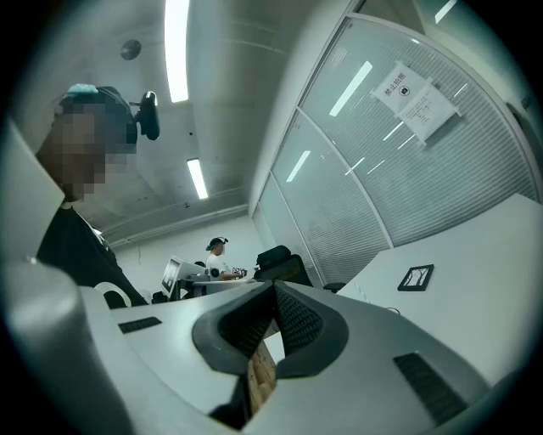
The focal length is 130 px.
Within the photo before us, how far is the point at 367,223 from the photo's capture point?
928 millimetres

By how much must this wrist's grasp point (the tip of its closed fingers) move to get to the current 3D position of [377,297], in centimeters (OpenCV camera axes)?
(43.4, 27.5, 28.3)

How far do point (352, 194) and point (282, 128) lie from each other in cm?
126.3

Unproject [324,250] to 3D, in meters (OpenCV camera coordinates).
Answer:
(0.631, 0.396, 1.495)

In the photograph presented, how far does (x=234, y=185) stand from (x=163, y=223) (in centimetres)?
263.5

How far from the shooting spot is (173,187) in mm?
2955

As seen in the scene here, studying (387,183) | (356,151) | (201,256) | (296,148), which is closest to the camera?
(387,183)

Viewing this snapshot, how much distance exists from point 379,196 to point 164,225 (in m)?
4.754

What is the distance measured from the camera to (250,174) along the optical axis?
3.053 meters

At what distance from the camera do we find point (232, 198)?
3753 millimetres

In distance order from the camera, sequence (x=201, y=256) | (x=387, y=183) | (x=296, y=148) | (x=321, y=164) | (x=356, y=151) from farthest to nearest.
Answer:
(x=201, y=256), (x=296, y=148), (x=321, y=164), (x=356, y=151), (x=387, y=183)

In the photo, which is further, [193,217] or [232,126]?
[193,217]

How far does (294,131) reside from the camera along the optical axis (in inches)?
54.44

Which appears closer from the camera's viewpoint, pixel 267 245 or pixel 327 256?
pixel 327 256

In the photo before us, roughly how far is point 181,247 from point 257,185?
287.2 cm

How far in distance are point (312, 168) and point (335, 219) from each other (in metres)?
0.605

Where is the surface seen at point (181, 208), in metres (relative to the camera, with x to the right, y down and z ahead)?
(-2.662, -0.276, 3.232)

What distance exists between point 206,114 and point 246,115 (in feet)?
2.545

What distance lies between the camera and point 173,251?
3.141 meters

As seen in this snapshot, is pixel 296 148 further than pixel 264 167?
No

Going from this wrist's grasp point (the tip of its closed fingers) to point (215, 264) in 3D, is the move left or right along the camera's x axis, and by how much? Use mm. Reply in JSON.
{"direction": "left", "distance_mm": 785}

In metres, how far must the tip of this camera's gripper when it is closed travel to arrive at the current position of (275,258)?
1.247

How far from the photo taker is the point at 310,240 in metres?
1.712

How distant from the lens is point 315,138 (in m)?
1.163

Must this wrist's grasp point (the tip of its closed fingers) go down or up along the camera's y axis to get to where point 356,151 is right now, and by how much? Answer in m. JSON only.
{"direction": "up", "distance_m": 0.584}

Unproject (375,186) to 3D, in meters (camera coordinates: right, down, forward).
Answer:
(0.770, -0.239, 0.803)

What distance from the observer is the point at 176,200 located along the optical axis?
3392 mm
